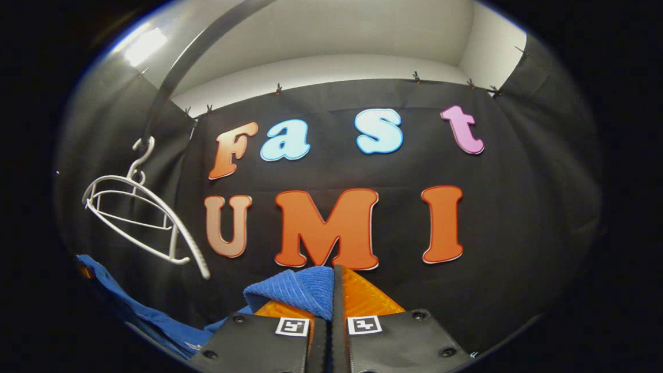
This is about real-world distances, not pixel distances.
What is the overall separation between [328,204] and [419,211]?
31.5 cm

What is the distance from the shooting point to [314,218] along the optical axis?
62.8 centimetres

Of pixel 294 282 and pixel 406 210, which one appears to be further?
pixel 406 210

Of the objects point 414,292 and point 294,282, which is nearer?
point 294,282

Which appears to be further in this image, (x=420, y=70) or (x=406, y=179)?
(x=420, y=70)

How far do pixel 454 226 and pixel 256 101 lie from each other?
4.222ft

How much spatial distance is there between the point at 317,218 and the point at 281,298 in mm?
542

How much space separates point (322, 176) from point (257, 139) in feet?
1.45

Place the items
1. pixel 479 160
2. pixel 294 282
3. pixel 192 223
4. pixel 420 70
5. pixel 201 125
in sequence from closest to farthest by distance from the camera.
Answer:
pixel 294 282 → pixel 479 160 → pixel 192 223 → pixel 201 125 → pixel 420 70

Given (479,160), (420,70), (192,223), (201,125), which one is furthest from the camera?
(420,70)

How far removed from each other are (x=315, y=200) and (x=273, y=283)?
21.78 inches

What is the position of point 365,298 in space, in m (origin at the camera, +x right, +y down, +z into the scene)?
(0.020, 0.074, 0.088)

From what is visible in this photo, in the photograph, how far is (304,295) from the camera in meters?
0.09

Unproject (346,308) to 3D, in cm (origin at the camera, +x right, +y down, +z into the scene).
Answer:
(0.9, 7.4, 7.8)

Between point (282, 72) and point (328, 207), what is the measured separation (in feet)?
5.65

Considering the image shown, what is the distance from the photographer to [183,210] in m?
0.78

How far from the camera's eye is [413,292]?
18.82 inches

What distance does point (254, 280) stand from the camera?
2.024 feet

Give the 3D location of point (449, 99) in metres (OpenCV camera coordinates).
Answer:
(0.644, -0.534, 0.740)

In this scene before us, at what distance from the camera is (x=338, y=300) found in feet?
0.28

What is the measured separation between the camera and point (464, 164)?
1.964 ft

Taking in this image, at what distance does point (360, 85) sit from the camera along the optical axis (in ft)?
2.90

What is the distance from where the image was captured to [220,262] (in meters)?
0.68
